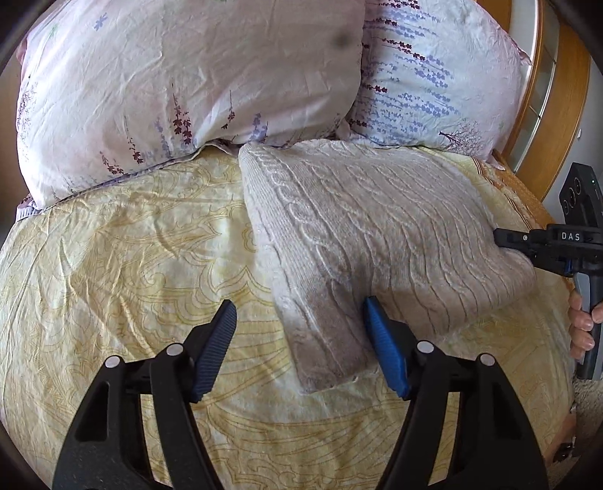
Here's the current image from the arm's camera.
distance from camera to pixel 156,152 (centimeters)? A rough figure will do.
22
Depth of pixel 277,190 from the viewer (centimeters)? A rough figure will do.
15
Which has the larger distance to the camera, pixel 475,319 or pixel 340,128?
pixel 340,128
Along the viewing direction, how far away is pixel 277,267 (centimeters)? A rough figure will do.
12
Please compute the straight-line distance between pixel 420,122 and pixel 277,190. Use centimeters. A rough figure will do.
31
